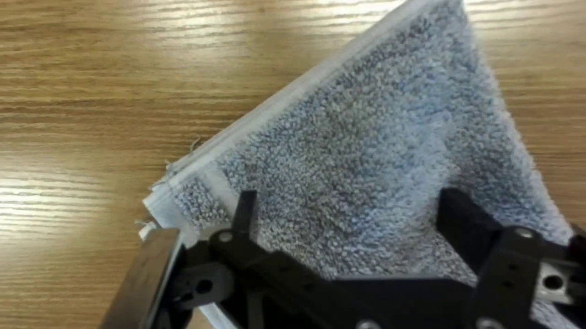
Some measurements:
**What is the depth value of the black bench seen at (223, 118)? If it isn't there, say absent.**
absent

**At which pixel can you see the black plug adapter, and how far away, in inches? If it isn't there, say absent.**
absent

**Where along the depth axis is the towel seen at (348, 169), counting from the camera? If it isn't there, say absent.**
6.4 in

